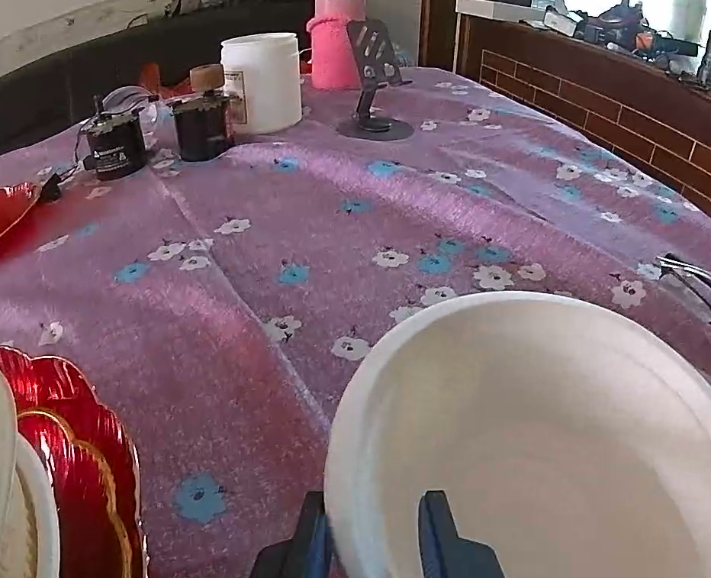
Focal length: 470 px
Distance from camera: which is greater, the white jar at 263,82 or the spot at 597,339?
Answer: the white jar at 263,82
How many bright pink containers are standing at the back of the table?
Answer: Just one.
Which is nearer to the camera, would you say: the spot at 303,191 or the spot at 160,386?
Answer: the spot at 160,386
How much further from the camera does the phone stand at 371,82 appear to be than the white foam bowl at 553,479?
Answer: 0.305 m
I need to know which of the spot at 476,69 and the spot at 46,456 is farther from the camera.
Answer: the spot at 476,69
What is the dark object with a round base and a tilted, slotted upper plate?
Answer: It is a phone stand.
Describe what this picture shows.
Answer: A gripper is at the rim of a white bowl on a purple flowered tablecloth, with shiny red scalloped dishes to the left and jars, a stand and a pink container toward the back.
